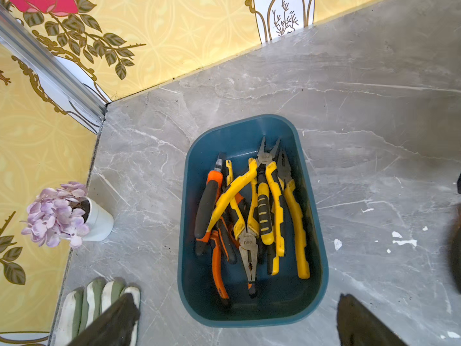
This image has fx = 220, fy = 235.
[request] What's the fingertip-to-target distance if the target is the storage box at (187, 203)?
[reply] 21.0 centimeters
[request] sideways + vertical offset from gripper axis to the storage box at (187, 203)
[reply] 6.1 centimeters to the left, 6.8 centimeters down
